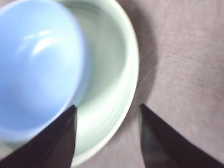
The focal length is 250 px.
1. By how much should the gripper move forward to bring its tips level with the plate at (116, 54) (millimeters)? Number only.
135
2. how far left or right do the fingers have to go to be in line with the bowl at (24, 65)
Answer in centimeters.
9.6 left
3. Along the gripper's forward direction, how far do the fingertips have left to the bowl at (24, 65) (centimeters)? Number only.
16.2
